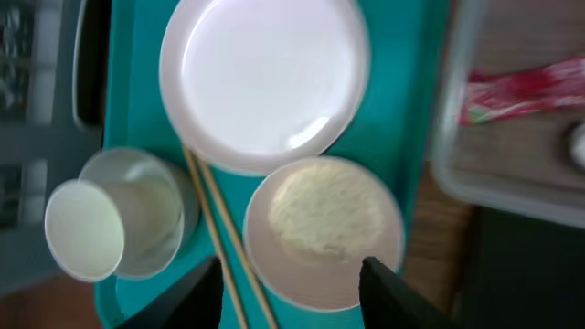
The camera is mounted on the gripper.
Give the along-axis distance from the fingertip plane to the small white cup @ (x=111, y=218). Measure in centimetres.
11.1 centimetres
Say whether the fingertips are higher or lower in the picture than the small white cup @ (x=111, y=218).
lower
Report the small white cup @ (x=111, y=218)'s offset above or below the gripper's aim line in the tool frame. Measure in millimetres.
down: 59 millimetres
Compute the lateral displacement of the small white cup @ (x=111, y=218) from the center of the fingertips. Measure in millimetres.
left: 135 millimetres
